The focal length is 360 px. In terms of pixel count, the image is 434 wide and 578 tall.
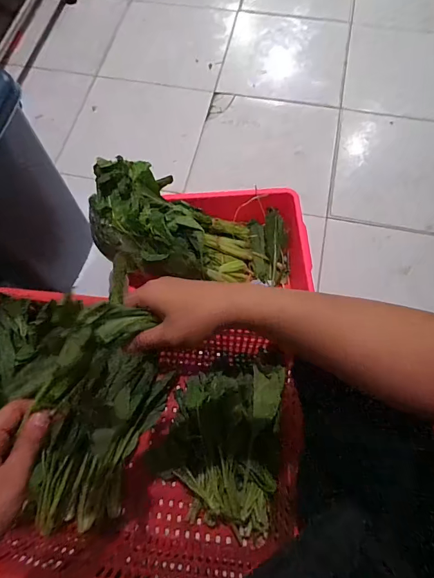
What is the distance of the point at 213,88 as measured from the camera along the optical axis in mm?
1156

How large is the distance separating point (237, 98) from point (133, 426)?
0.997 meters

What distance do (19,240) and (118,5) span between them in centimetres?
109.1

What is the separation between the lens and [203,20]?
130.8 centimetres

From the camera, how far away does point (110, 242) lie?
68.0cm

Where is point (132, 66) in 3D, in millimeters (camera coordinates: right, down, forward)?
(-288, -755, 1221)

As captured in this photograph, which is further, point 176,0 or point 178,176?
point 176,0

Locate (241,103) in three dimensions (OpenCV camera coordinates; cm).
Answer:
(7.6, -58.4, 113.0)

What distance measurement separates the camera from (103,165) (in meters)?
0.653

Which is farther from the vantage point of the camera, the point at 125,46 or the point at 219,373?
the point at 125,46

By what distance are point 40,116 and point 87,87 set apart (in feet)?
0.608

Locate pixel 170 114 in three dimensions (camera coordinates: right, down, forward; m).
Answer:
(-0.146, -0.546, 1.127)

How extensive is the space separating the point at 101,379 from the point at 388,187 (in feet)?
3.020

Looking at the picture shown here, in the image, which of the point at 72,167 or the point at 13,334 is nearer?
the point at 13,334

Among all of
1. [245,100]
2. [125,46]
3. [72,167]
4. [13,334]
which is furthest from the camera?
[125,46]

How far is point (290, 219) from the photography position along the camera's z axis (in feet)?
2.856

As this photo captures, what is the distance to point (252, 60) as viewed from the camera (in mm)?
1216

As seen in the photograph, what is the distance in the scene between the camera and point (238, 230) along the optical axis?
2.841 feet

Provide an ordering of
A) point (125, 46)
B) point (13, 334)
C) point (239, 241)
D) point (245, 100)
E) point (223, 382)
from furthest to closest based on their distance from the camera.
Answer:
point (125, 46), point (245, 100), point (239, 241), point (223, 382), point (13, 334)

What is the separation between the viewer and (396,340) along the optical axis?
34.0 centimetres

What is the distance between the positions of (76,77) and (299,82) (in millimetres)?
732

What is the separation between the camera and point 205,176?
105.1cm

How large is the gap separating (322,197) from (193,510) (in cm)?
82.3
